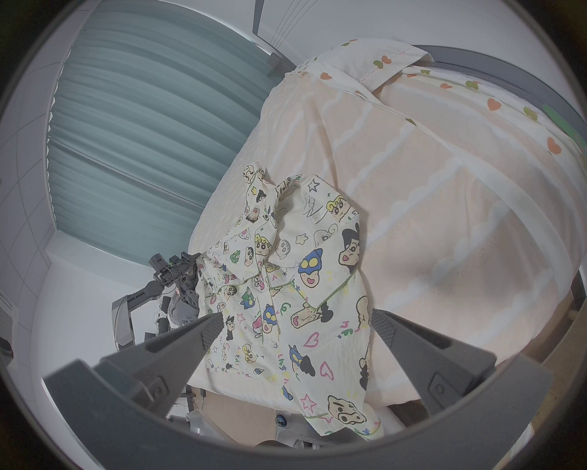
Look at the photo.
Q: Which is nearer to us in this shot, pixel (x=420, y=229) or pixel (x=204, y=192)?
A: Pixel (x=420, y=229).
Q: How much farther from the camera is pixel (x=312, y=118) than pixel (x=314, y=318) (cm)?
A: 8.2 centimetres.
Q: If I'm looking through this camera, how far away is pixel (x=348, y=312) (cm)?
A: 15.6 centimetres.
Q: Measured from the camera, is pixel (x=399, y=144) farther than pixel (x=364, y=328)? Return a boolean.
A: True
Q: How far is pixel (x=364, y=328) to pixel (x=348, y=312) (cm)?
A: 2.4 centimetres.
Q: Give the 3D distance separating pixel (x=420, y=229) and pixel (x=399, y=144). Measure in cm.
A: 11.7 centimetres.
